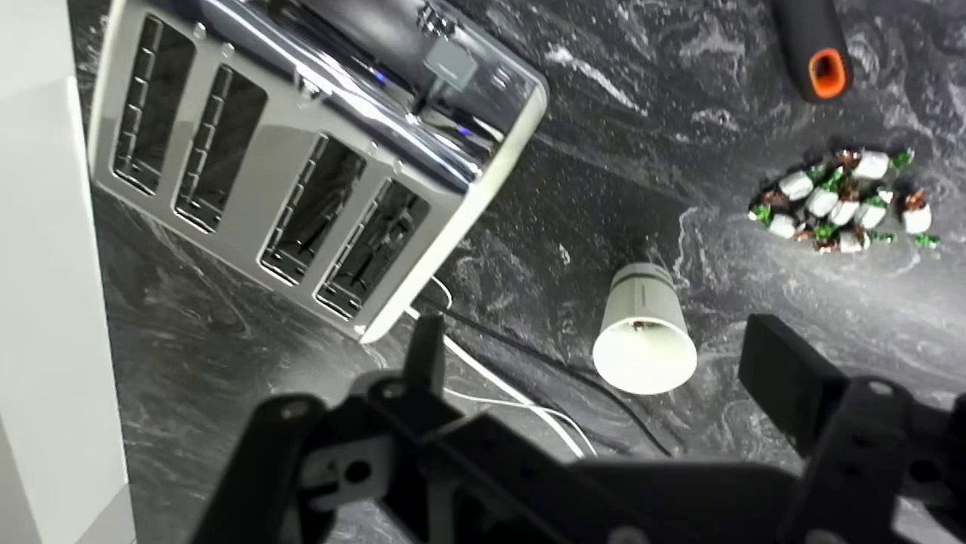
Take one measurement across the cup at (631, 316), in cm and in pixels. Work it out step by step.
Real span ≈ 11.9 cm
Endpoints: (616, 273), (658, 393)
Apparent span = √((658 − 616)² + (393 − 273)²) = 127 px
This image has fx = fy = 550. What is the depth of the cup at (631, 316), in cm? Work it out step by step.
Depth = focal length × real span / apparent span = 550 × 11.9 / 127 = 51.5 cm
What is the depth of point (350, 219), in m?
0.39
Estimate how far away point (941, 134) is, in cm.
43.6
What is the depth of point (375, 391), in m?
0.11
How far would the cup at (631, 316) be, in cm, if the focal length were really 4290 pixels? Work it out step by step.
Depth = focal length × real span / apparent span = 4290 × 11.9 / 127 = 402.0 cm
